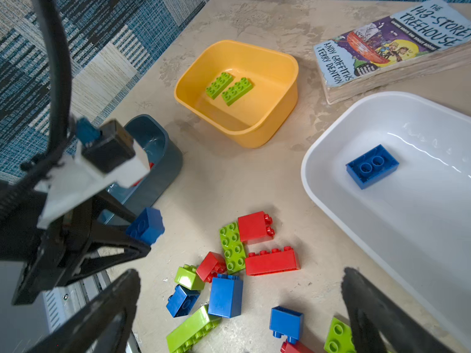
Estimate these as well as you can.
Q1. From the gripper's fingertips, which is farther away: the lime green brick located at (235, 254) or the yellow bin located at (231, 118)?
A1. The yellow bin.

Q2. If the red lego located at (274, 262) were slid to the yellow bin located at (231, 118), which way would it move in the image, down or up?
A2. Up.

Q3. Is the red lego located at (274, 262) farther left than the robot hand? True or false?
A3. False.

Q4. When the red lego located at (274, 262) is the comparison point, does the yellow bin located at (231, 118) sit closer to the camera or farther from it?
A4. Farther.

